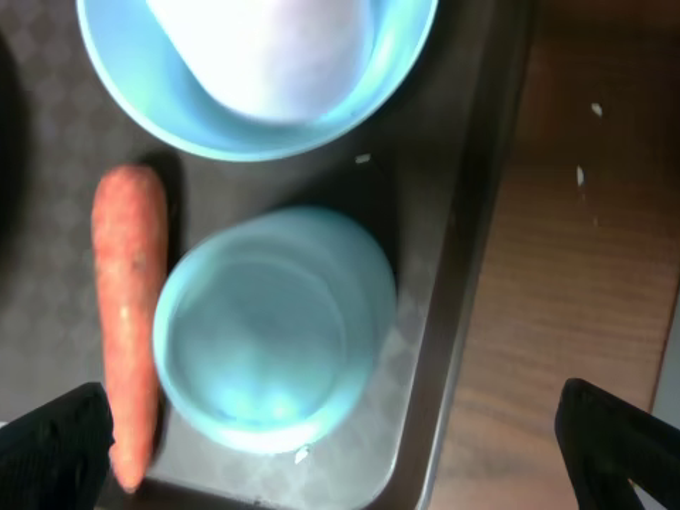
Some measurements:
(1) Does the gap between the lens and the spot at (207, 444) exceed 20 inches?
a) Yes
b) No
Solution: b) No
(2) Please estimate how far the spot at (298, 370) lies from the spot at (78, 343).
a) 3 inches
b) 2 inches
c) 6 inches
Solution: c) 6 inches
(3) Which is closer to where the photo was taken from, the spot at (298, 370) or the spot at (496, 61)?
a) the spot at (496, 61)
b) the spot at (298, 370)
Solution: b) the spot at (298, 370)
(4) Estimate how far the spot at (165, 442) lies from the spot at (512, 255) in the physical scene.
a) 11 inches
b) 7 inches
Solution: b) 7 inches
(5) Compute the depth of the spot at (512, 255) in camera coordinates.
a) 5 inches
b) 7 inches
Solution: b) 7 inches
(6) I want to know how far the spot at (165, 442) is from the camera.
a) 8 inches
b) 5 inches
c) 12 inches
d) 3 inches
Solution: a) 8 inches
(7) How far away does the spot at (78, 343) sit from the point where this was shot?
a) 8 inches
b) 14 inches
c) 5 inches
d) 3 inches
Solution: a) 8 inches
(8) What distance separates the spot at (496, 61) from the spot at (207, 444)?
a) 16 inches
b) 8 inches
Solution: b) 8 inches
